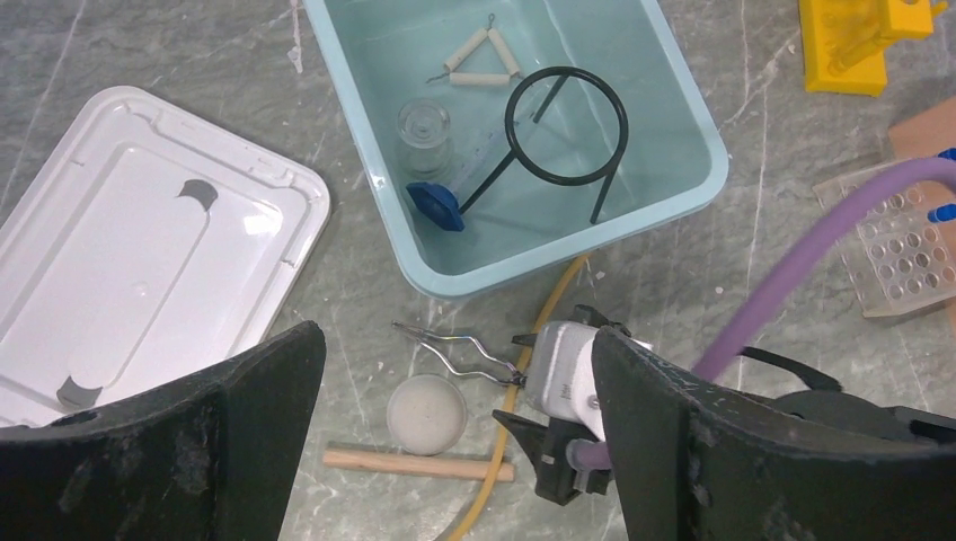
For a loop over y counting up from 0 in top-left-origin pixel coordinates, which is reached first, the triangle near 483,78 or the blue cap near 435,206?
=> the triangle
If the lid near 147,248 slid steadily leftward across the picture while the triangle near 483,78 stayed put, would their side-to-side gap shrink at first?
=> no
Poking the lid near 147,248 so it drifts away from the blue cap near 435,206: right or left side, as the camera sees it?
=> right
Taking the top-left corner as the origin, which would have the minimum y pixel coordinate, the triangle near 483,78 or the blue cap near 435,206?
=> the triangle
